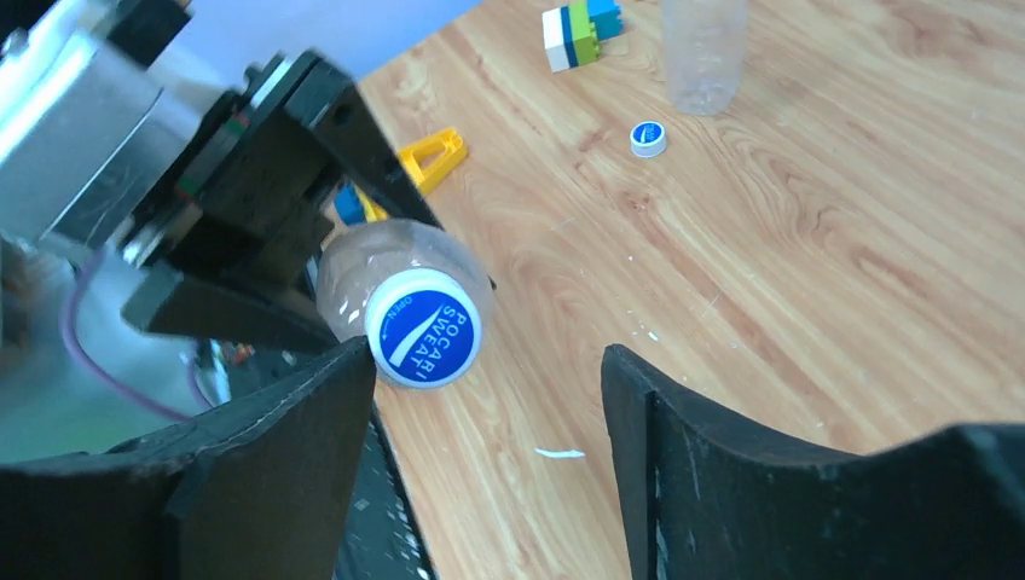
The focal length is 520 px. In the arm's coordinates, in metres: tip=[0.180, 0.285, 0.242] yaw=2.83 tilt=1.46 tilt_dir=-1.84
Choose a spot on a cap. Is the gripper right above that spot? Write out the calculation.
Cap: at (421, 323)
Going straight down, the gripper lands at: (486, 349)
Offset right in the picture ≈ -0.009 m
Offset up in the picture ≈ -0.003 m
Picture right, in the arm's axes = (cos(yaw), sin(yaw)) = (cos(2.83), sin(2.83)) = (-0.952, 0.307)
Picture up, in the arm's axes = (-sin(yaw), cos(yaw)) = (-0.307, -0.952)
Move = offset right × picture right + offset up × picture up = -0.009 × (-0.952, 0.307) + (-0.003) × (-0.307, -0.952) = (0.009, 0.000) m
Goal = tip + move = (0.180, 0.285) + (0.009, 0.000) = (0.189, 0.285) m
Distance to move = √(0.009² + 0.000²) = 0.009 m
Lined up (within 0.02 m)? 0.009 < 0.02, so yes
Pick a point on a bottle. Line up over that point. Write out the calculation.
Bottle: at (702, 23)
Going straight down, the gripper lands at: (486, 349)
Offset right in the picture ≈ 0.115 m
Offset up in the picture ≈ 0.306 m
Picture right, in the arm's axes = (cos(yaw), sin(yaw)) = (cos(2.83), sin(2.83)) = (-0.952, 0.307)
Picture up, in the arm's axes = (-sin(yaw), cos(yaw)) = (-0.307, -0.952)
Move = offset right × picture right + offset up × picture up = 0.115 × (-0.952, 0.307) + 0.306 × (-0.307, -0.952) = (-0.203, -0.256) m
Goal = tip + move = (0.180, 0.285) + (-0.203, -0.256) = (-0.023, 0.029) m
Distance to move = √((-0.203)² + (-0.256)²) = 0.327 m
Lined up before moving (within 0.02 m)? 0.327 ≥ 0.02, so no
